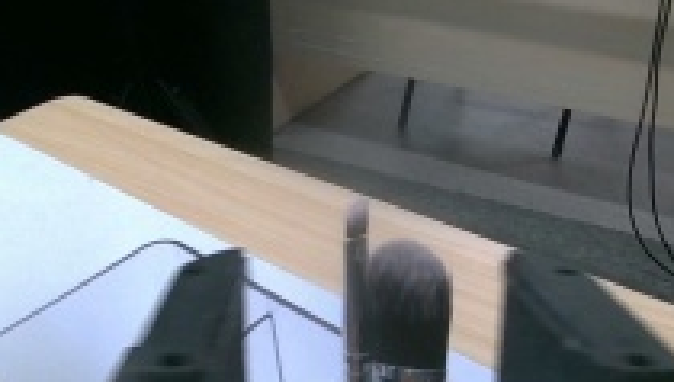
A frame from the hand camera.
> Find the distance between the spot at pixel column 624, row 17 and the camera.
The estimated depth of the spot at pixel column 624, row 17 from the camera is 127 cm.
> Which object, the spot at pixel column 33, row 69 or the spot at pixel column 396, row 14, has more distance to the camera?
Between the spot at pixel column 33, row 69 and the spot at pixel column 396, row 14, the greater distance from the camera belongs to the spot at pixel column 396, row 14.
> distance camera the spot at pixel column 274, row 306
The camera sees the spot at pixel column 274, row 306 at a depth of 17 cm.
